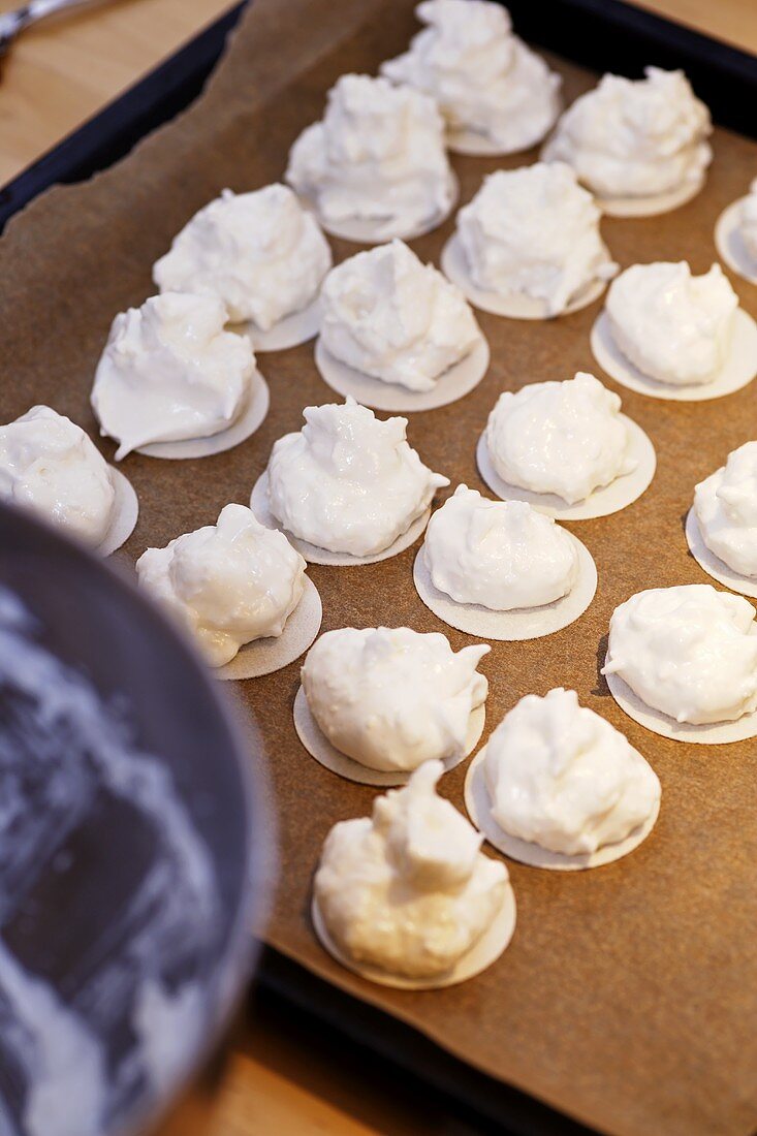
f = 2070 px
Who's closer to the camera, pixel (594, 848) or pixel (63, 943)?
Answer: pixel (63, 943)
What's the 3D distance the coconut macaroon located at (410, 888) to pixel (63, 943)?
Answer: 0.094 m
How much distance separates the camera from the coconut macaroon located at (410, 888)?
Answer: 0.517 m
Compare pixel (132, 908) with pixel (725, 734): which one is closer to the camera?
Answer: pixel (132, 908)
